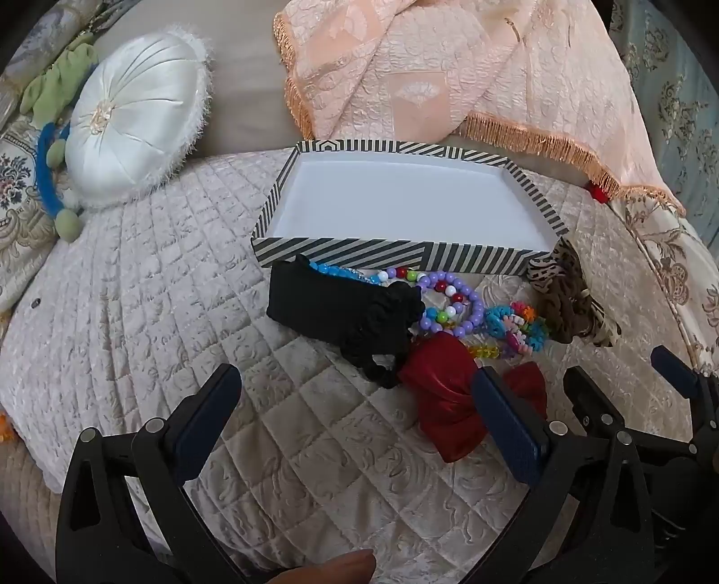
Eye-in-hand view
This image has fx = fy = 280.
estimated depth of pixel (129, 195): 34.5 cm
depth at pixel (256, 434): 15.3 cm
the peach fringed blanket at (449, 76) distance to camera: 32.5 cm
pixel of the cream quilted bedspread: (157, 292)
